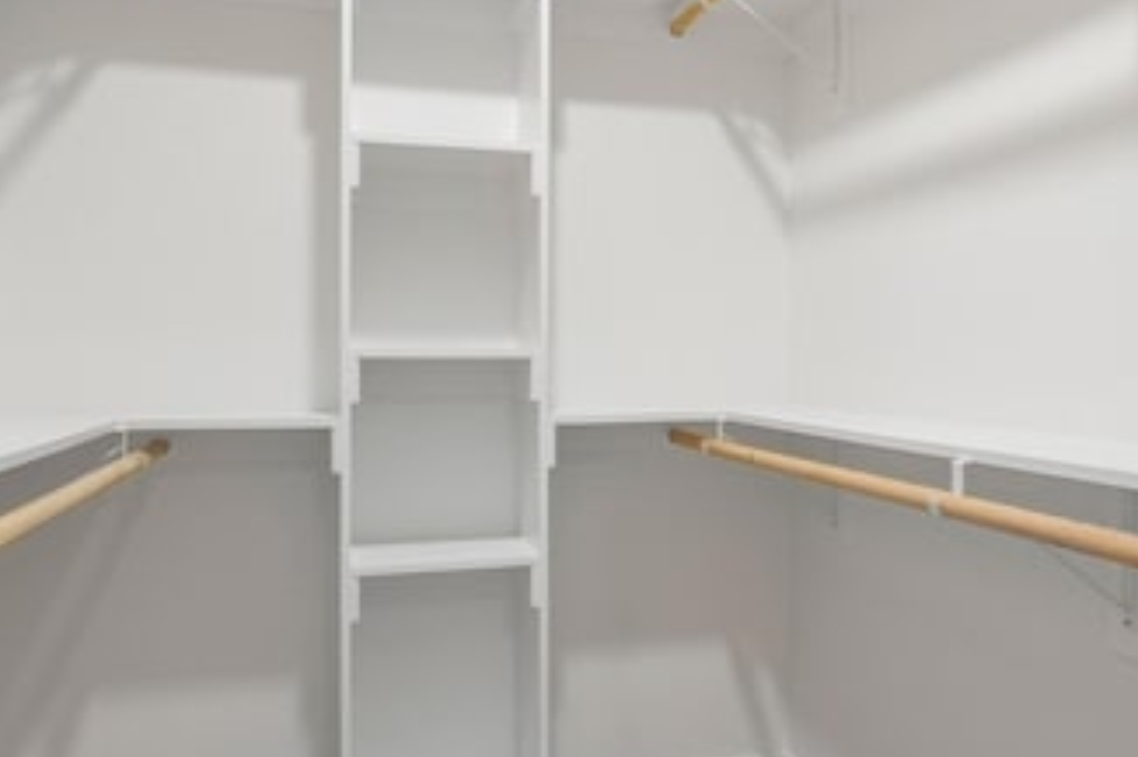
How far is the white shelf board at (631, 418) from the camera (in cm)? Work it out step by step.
Edges: (557, 418), (726, 416)
True span: about 35.5 cm
Span in the image = sqrt((726 - 557)^2 + (418 - 416)^2) = 169 px
Focal length: about 980 px
Depth = focal length * true span / span in the image = 980 * 35.5 / 169 = 205.9 cm
